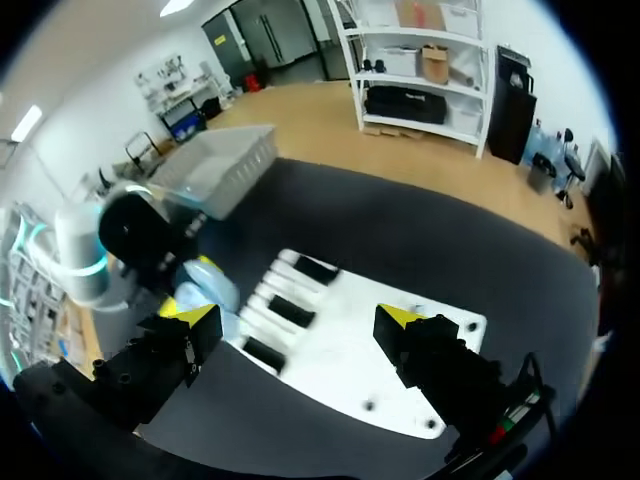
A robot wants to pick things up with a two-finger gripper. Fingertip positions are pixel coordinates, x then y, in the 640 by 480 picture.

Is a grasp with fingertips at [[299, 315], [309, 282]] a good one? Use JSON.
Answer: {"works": false, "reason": "finger_hits_object"}

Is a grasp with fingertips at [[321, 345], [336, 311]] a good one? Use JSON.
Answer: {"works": false, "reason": "misses"}

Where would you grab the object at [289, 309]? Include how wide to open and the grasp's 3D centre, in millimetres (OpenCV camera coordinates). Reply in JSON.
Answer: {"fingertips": [[284, 328], [300, 297]], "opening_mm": 44, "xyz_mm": [-17, 97, 245]}

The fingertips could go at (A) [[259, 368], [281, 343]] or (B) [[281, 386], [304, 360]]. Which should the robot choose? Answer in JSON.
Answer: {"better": "A", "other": "slips"}

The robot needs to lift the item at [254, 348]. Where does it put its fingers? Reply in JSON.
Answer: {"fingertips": [[259, 368], [277, 340]]}

